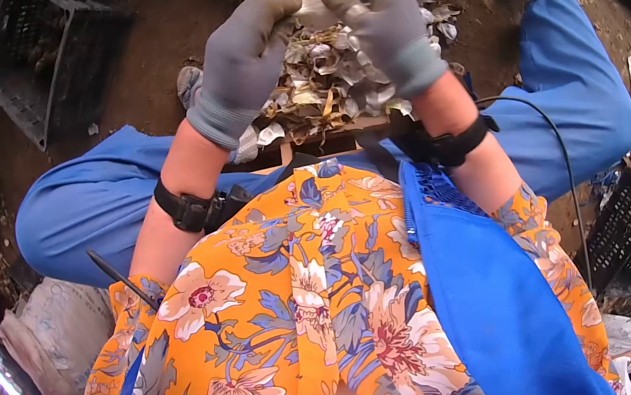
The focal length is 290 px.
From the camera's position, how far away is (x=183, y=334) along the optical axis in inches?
5.93

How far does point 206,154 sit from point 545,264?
0.31 metres

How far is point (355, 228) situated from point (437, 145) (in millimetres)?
142

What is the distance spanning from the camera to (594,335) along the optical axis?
11.6cm

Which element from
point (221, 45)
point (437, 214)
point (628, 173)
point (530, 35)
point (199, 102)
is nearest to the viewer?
point (437, 214)

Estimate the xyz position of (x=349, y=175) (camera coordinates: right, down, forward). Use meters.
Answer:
(0.029, -0.019, 0.252)

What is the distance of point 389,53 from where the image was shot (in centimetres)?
21.5

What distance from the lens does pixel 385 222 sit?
0.17 m

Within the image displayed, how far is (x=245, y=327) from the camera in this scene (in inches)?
6.03

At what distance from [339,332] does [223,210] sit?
197 millimetres

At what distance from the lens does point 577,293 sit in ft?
0.48

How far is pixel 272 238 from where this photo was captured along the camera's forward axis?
17.4 centimetres

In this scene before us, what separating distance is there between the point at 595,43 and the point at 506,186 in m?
0.32

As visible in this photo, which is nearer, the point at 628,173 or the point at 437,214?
the point at 437,214

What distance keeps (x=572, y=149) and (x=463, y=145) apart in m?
0.17

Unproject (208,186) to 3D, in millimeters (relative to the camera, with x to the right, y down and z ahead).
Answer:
(-105, -10, 271)

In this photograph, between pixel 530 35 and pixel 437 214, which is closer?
pixel 437 214

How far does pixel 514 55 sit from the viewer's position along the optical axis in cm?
49.6

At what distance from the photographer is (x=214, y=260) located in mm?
166

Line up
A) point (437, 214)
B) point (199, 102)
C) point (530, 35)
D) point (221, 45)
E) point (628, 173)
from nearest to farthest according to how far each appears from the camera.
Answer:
point (437, 214) → point (221, 45) → point (199, 102) → point (530, 35) → point (628, 173)

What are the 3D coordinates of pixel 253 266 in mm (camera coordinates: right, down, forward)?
(-38, 41, 170)

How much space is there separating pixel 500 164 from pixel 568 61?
0.823 feet

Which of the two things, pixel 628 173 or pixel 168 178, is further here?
pixel 628 173
